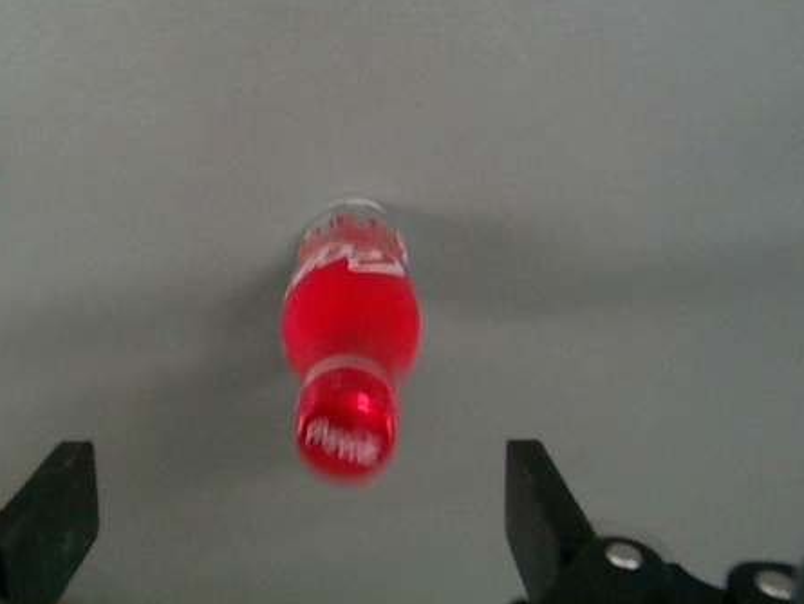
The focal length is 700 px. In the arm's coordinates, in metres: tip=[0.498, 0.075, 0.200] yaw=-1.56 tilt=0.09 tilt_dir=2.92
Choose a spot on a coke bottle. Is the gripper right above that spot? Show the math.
Coke bottle: pixel (351, 322)
Where the gripper would land: (299, 410)
Offset right in the image ≈ 0.013 m
Offset up in the image ≈ 0.007 m
Image right, in the arm's axes = (cos(yaw), sin(yaw)) = (cos(-1.56), sin(-1.56)) = (0.011, -1.000)
Image up, in the arm's axes = (-sin(yaw), cos(yaw)) = (1.000, 0.011)
Move = offset right × image right + offset up × image up = 0.013 × (0.011, -1.000) + 0.007 × (1.000, 0.011) = (0.007, -0.013) m
New position = tip + move = (0.498, 0.075) + (0.007, -0.013) = (0.505, 0.062) m
Length of the move = √(0.007² + (-0.013)²) = 0.015 m
Lined up (within 0.02 m)? 0.015 < 0.02, so yes
